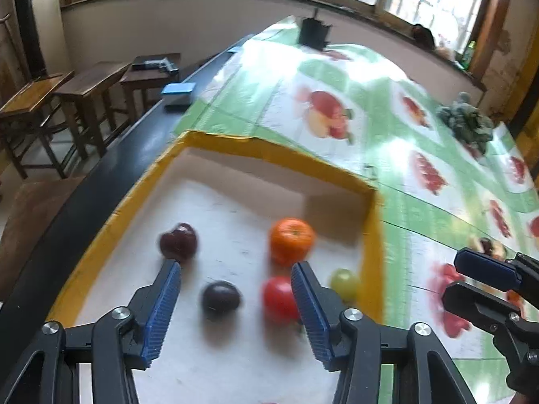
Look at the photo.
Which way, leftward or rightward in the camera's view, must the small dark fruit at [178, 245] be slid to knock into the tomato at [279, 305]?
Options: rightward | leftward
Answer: rightward
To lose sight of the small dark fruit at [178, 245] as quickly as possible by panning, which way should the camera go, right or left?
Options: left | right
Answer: right
